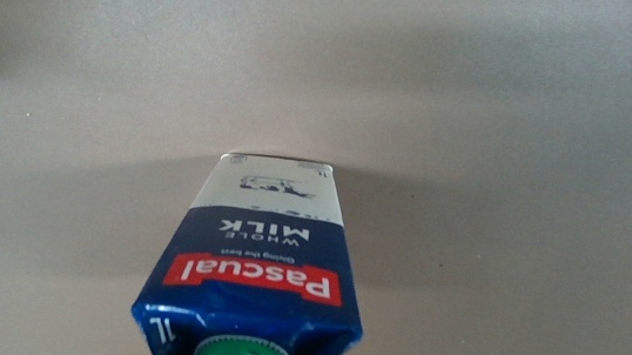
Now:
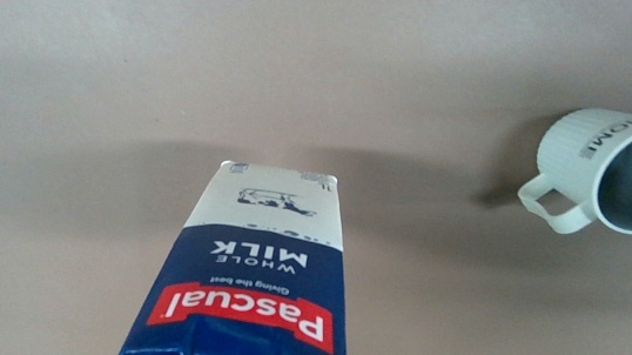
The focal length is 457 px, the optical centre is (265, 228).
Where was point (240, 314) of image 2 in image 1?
moved
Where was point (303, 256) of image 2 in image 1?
moved
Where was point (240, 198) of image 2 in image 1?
moved
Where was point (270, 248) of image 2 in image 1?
moved
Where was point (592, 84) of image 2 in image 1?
out of view
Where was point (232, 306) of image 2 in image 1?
moved
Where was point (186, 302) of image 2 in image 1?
moved
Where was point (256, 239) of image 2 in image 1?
moved
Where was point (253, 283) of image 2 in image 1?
moved
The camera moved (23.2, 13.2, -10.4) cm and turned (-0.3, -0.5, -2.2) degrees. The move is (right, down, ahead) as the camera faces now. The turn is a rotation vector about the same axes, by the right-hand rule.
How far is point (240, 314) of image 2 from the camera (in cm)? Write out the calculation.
Match in image 1: it moved, so can't triangulate
Depth by eye ~ 12.9 cm
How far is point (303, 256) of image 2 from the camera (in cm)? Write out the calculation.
Match in image 1: it moved, so can't triangulate
Depth by eye ~ 15.9 cm
